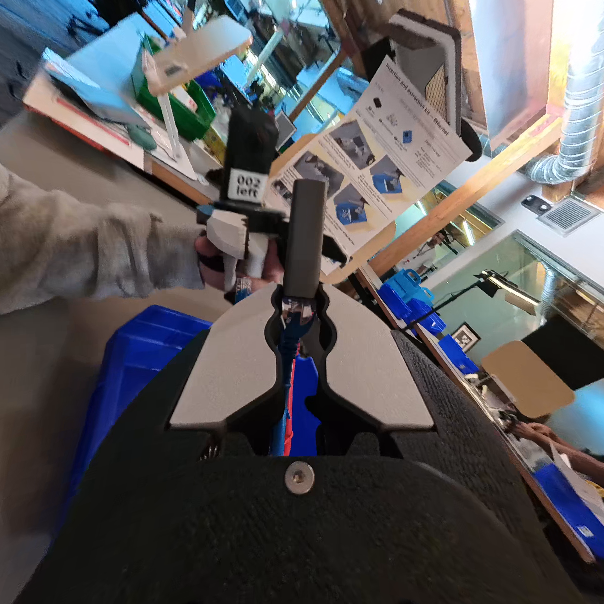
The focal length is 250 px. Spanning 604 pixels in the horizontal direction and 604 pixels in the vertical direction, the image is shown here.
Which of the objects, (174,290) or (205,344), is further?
(174,290)

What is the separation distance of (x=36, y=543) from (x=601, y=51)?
2.961 m

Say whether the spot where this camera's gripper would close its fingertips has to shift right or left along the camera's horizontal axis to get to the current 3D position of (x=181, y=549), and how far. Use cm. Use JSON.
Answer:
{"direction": "left", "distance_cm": 1.9}

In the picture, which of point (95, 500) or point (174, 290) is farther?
point (174, 290)

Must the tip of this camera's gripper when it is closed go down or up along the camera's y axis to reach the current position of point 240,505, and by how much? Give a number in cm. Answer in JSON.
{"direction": "down", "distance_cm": 4.5}

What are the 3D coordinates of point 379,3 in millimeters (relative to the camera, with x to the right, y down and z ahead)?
(1262, -4840, 4107)

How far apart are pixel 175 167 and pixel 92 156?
18.0 cm

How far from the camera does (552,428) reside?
2.670 m

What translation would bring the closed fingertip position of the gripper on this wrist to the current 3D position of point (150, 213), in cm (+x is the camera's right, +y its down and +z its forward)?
(-17.0, -9.1, 14.0)

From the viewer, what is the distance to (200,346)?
87 mm

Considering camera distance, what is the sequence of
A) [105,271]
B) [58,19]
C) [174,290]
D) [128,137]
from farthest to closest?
[58,19], [128,137], [174,290], [105,271]

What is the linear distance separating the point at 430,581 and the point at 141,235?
0.315m

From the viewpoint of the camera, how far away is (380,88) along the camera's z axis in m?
0.584

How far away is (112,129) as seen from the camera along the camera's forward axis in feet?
1.778

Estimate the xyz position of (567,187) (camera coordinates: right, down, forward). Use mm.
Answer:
(3118, -1353, 2981)

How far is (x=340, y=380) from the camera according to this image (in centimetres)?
7.5

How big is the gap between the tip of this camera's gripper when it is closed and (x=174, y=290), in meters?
0.383

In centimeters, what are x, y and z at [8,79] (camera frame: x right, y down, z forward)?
(-180.6, -137.4, 156.2)

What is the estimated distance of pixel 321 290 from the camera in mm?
119

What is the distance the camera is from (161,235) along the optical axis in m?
0.275

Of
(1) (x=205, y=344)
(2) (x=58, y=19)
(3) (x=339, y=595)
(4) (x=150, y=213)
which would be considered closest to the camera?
(3) (x=339, y=595)

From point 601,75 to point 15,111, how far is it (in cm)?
360.1

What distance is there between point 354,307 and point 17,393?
319 millimetres

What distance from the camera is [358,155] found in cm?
62.6

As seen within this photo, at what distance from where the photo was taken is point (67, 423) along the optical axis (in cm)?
24.4

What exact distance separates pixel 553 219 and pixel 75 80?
14.759 feet
